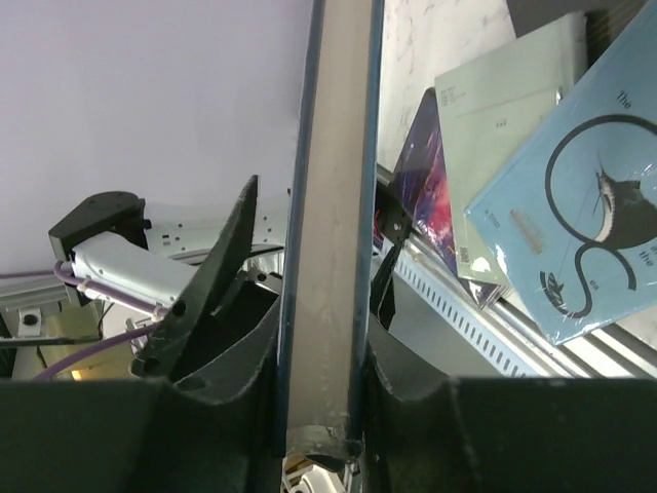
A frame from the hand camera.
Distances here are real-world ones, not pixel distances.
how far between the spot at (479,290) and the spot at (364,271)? 39.1 centimetres
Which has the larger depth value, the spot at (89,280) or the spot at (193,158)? the spot at (193,158)
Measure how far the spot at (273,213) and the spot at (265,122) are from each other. 35.5 centimetres
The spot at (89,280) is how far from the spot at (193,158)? 42.3 centimetres
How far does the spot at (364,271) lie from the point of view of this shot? 9.3 centimetres
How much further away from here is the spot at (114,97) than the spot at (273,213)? 13.1 centimetres
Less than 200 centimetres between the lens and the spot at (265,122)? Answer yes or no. yes
